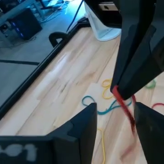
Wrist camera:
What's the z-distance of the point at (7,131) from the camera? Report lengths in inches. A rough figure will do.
Approximately 17 inches.

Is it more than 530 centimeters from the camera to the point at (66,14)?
No.

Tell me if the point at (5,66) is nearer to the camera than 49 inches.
No.

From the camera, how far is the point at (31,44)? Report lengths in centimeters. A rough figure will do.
Approximately 314 centimeters.

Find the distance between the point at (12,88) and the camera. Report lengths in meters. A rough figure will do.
Approximately 2.27 meters.

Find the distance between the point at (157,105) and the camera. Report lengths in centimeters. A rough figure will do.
Approximately 30 centimeters.

